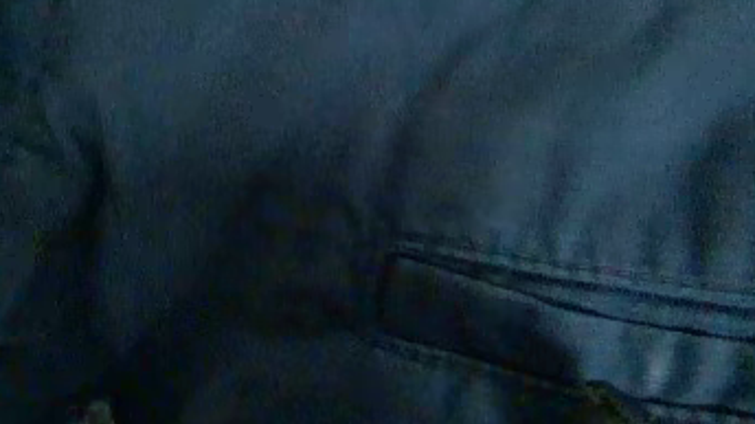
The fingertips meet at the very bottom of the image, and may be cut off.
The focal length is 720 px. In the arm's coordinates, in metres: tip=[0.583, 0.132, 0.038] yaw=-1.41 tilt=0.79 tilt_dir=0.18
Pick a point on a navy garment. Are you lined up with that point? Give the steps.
Navy garment: at (385, 102)
Spot straight below the gripper: (343, 422)
Gap right in the picture: about 0.006 m
Gap up in the picture: about 0.049 m
Picture right, in the arm's axes = (cos(yaw), sin(yaw)) = (cos(-1.41), sin(-1.41)) = (0.160, -0.987)
Picture up, in the arm's axes = (-sin(yaw), cos(yaw)) = (0.987, 0.160)
Move = gap right * picture right + gap up * picture up = 0.006 * (0.160, -0.987) + 0.049 * (0.987, 0.160) = (0.049, 0.002) m
Goal = tip + move = (0.583, 0.132) + (0.049, 0.002) = (0.632, 0.134) m
Length of the move = sqrt(0.049^2 + 0.002^2) = 0.049 m
Lined up (within 0.02 m)? 0.049 >= 0.02, so no
